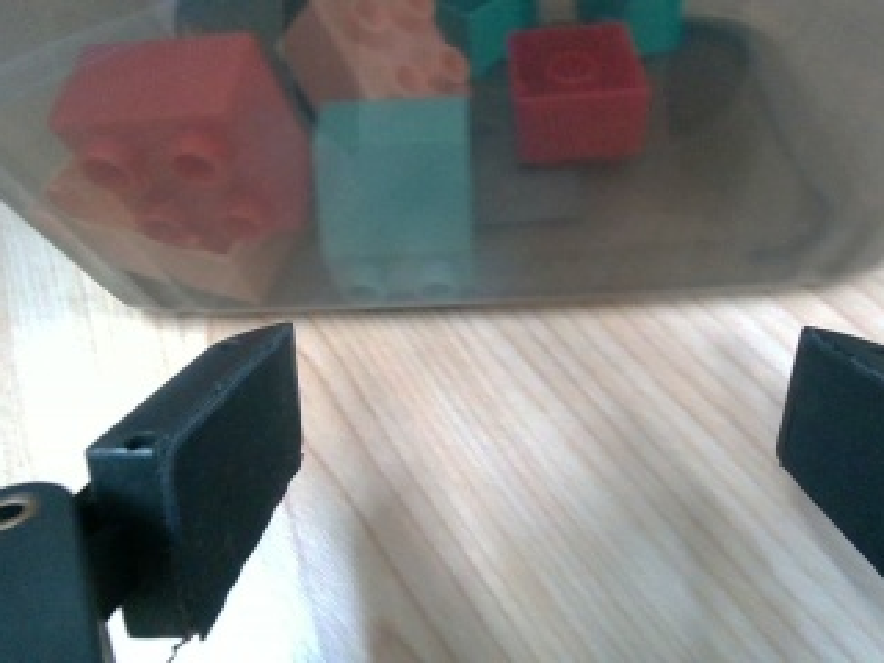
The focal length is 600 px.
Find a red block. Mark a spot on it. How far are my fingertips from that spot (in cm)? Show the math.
Where the fingertips would meet: pixel (527, 365), depth ~ 11.2 cm
Red block: pixel (575, 70), depth ~ 8.7 cm
Forward = object depth - fingertip depth = 8.7 - 11.2 = -2.5 cm
Right of the fingertips ~ 0.5 cm
Down from the fingertips ~ -4.4 cm
Total distance = sqrt(forward**2 + right**2 + down**2) = sqrt((-2.5)**2 + 0.5**2 + (-4.4)**2) = 5.1 cm
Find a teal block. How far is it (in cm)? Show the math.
Location: (393, 178)
Opposite edges: (318, 204), (470, 197)
Apparent size = sqrt((470 - 318)**2 + (204 - 197)**2) = 152 px
Real size ~ 2.8 cm
Distance = focal length * real size / apparent size = 600 * 2.8 / 152 = 11.1 cm
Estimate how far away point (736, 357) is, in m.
0.130
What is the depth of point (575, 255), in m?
0.125
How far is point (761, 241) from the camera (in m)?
0.123
